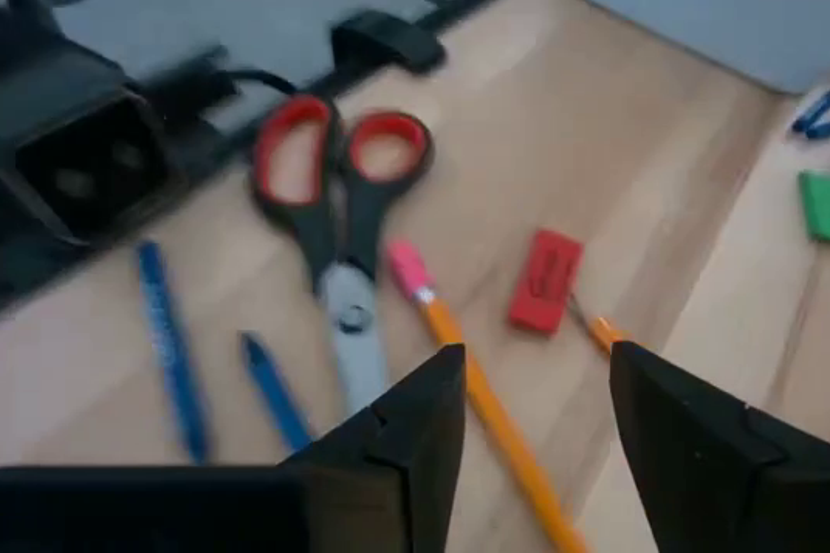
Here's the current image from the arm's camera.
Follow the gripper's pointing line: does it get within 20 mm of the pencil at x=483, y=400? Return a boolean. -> False
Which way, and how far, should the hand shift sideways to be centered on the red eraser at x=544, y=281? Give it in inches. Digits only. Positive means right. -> 0.4
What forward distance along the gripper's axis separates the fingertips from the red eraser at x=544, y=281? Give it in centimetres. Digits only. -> 8.6
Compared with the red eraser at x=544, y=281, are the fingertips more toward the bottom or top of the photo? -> Bottom
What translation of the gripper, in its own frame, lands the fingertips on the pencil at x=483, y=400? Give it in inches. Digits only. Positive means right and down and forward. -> -0.5, 1.6, 1.8
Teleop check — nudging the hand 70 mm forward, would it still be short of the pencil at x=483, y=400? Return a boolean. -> False
